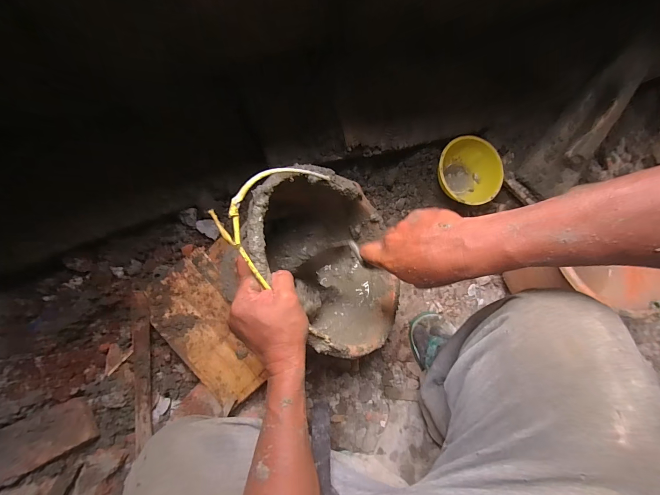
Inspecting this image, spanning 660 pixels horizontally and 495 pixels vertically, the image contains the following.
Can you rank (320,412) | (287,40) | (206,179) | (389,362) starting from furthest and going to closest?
(389,362), (206,179), (287,40), (320,412)

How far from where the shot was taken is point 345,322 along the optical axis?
1.692 feet

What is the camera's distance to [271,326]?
1.043 feet

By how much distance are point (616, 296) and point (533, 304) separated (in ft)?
1.68

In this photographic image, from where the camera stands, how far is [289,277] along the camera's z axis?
351 mm

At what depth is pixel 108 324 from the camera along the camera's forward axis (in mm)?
553

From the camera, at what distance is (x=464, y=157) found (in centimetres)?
69.9

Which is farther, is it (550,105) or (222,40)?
(550,105)

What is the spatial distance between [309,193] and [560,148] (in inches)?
22.58

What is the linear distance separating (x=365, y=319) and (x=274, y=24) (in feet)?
1.58

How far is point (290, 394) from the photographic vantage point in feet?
1.03

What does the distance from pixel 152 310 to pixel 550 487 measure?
57.9 cm

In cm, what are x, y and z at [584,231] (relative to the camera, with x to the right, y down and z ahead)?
(19.2, -1.2, 23.9)

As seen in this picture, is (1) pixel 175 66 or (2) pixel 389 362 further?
(2) pixel 389 362

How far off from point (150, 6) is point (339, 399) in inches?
27.92

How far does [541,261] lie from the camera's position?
0.26m

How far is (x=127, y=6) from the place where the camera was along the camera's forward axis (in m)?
0.42

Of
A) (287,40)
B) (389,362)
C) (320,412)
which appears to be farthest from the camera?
(389,362)

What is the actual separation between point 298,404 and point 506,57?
0.80 metres

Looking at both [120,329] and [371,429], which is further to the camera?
[371,429]

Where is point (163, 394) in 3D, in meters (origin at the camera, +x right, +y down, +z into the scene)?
(-0.299, 0.266, 0.569)

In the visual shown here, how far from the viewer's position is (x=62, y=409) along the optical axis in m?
0.51

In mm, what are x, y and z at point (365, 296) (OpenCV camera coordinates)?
(62, 84, 541)
